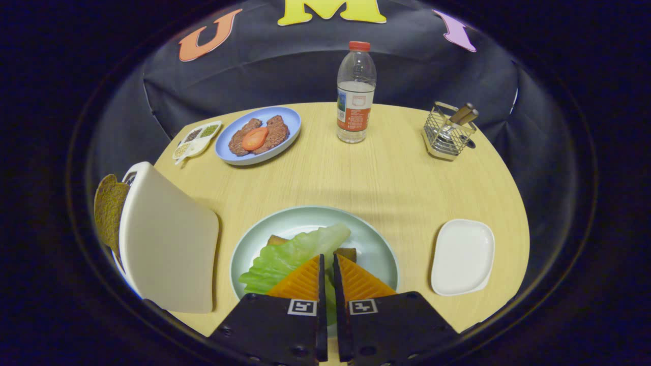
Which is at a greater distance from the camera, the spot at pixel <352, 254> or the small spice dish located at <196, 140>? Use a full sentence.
Checking the spot at pixel <352, 254> against the small spice dish located at <196, 140>, the farther from the camera turns out to be the small spice dish located at <196, 140>.
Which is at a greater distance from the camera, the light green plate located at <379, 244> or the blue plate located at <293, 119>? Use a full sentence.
Checking the light green plate located at <379, 244> against the blue plate located at <293, 119>, the farther from the camera turns out to be the blue plate.
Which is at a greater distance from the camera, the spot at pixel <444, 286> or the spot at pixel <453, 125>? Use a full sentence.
Checking the spot at pixel <444, 286> against the spot at pixel <453, 125>, the farther from the camera turns out to be the spot at pixel <453, 125>.
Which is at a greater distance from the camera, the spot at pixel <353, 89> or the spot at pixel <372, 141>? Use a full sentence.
Checking the spot at pixel <353, 89> against the spot at pixel <372, 141>, the farther from the camera turns out to be the spot at pixel <372, 141>.
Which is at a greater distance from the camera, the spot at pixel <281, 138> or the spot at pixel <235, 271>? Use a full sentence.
Checking the spot at pixel <281, 138> against the spot at pixel <235, 271>, the farther from the camera turns out to be the spot at pixel <281, 138>.
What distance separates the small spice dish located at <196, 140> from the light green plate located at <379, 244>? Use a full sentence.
The distance from the small spice dish located at <196, 140> to the light green plate located at <379, 244> is 51.6 centimetres.
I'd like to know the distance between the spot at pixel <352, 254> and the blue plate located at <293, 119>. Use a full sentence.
The distance of the spot at pixel <352, 254> from the blue plate located at <293, 119> is about 34.2 centimetres.
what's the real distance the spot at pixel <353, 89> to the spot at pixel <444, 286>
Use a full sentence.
From the spot at pixel <353, 89> to the spot at pixel <444, 286> it is 36.8 centimetres.
